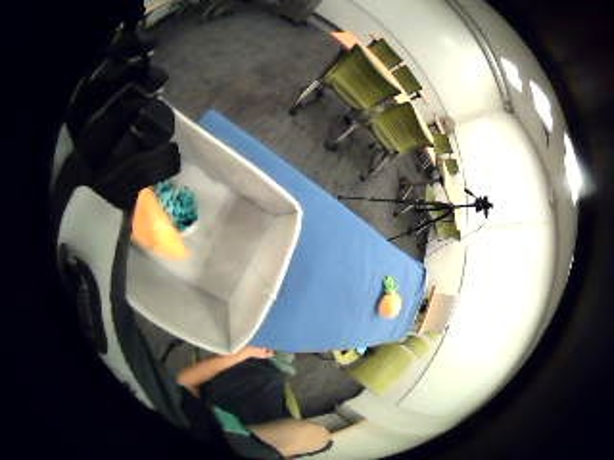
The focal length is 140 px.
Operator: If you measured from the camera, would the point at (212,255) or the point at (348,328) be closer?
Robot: the point at (212,255)
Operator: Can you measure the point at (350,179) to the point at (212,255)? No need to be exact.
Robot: ~1.3 metres
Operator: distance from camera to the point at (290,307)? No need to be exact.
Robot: ~0.3 metres
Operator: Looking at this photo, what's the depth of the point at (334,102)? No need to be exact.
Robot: ~1.2 metres
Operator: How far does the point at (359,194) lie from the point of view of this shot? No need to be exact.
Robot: ~1.3 metres
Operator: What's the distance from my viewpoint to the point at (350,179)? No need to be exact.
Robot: ~1.3 metres
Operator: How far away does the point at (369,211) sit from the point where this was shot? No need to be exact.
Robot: ~1.4 metres
